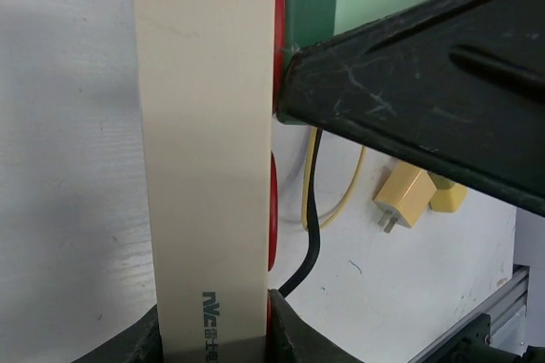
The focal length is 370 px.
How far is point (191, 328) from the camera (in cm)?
9.4
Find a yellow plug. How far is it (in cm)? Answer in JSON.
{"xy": [408, 191], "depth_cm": 30.9}
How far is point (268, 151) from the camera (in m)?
0.082
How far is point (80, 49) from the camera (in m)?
0.167
